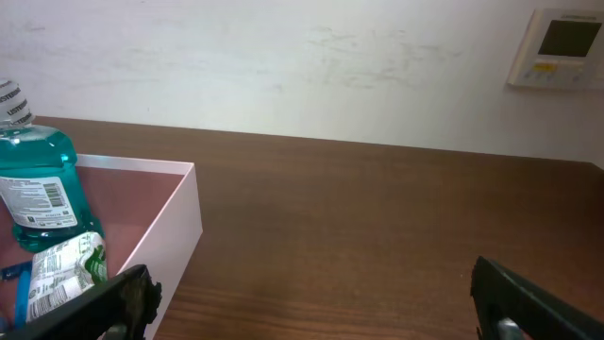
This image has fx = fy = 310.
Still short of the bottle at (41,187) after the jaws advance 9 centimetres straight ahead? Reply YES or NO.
YES
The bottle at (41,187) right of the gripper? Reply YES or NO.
NO
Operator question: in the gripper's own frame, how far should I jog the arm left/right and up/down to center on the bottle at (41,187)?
left by 23.1 centimetres, then down by 5.6 centimetres
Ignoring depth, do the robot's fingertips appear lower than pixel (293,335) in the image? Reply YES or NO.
NO
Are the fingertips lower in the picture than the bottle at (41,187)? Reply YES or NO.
YES
